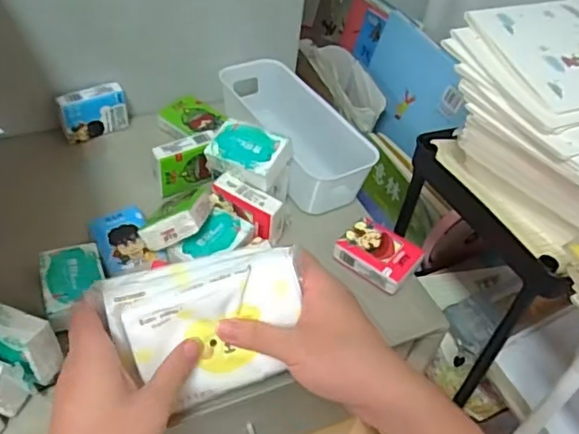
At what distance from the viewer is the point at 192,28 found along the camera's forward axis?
2.322 ft

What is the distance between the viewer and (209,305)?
40.4 cm

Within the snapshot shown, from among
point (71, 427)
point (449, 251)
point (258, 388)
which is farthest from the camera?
point (449, 251)

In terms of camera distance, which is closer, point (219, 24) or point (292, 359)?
point (292, 359)

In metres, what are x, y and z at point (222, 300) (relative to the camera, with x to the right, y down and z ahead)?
(-0.049, 0.060, 0.408)

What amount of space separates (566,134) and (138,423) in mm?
391

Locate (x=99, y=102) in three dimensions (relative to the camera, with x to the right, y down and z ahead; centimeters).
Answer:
(-21.9, -13.2, 64.7)

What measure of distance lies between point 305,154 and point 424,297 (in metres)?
0.238

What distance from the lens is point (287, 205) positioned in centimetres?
61.4

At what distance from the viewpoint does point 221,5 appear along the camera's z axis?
705 mm

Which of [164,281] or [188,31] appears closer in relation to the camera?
[164,281]

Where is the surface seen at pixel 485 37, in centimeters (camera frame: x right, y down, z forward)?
(17.5, -16.1, 51.7)

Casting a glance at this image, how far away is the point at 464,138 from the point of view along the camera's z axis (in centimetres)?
54.6

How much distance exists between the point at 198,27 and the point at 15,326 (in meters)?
0.443

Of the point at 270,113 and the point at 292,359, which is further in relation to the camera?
the point at 270,113

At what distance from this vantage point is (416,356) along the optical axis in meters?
0.582

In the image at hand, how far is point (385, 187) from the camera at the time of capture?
2.815ft

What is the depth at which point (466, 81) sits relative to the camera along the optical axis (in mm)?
517

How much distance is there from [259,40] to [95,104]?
0.728 feet

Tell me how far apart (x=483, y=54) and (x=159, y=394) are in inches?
15.37

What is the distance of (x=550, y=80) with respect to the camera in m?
0.490

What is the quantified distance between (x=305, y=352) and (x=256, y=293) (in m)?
0.060

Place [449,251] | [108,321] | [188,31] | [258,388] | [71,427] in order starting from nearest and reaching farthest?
1. [71,427]
2. [108,321]
3. [258,388]
4. [188,31]
5. [449,251]
